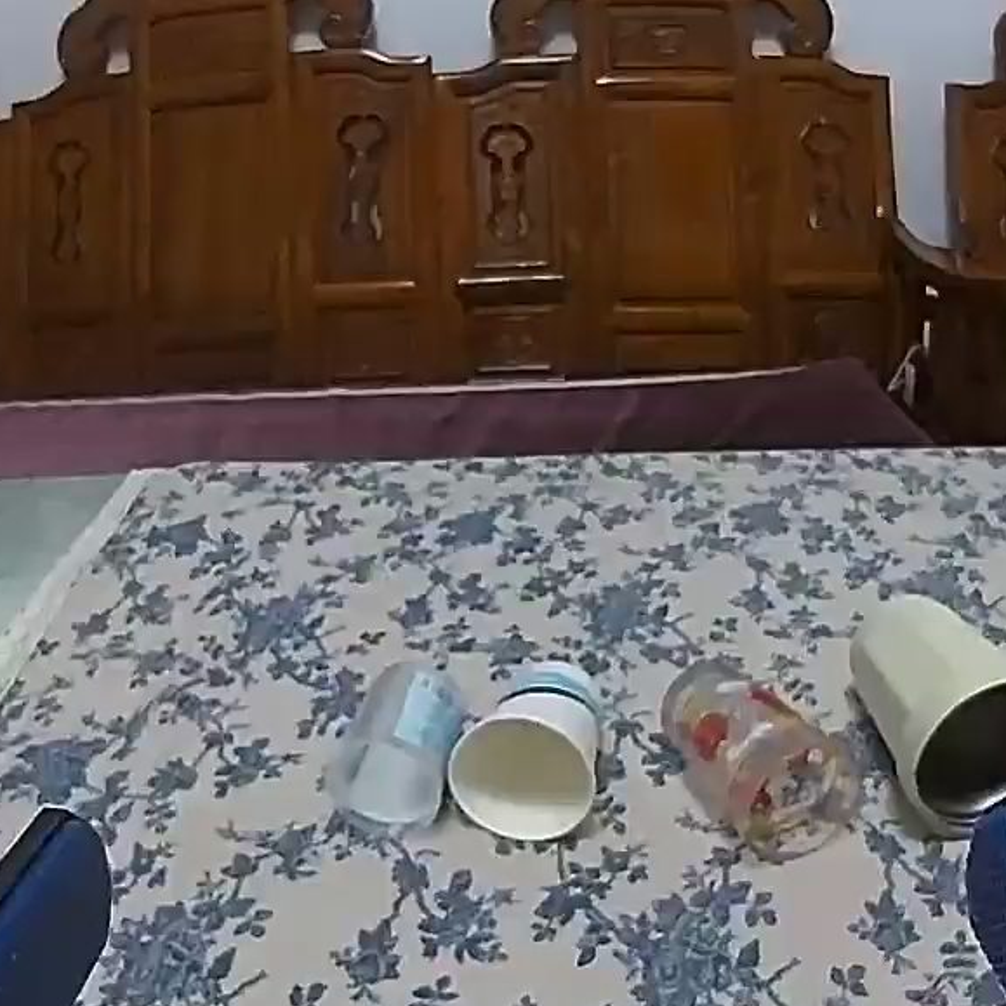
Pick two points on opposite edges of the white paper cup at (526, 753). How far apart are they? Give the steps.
Physical size ≈ 7.2 cm
Edge pixels: (450, 753), (598, 753)
Apparent size = 598 - 450 = 148 px
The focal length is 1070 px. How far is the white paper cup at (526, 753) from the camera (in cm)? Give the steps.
Depth = focal length * physical size / apparent size = 1070 * 7.2 / 148 = 52.1 cm
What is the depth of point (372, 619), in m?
0.718
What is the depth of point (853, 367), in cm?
154.9
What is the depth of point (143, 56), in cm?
151.1
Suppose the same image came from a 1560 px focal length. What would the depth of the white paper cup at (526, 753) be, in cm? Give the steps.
Depth = focal length * physical size / apparent size = 1560 * 7.2 / 148 = 75.9 cm
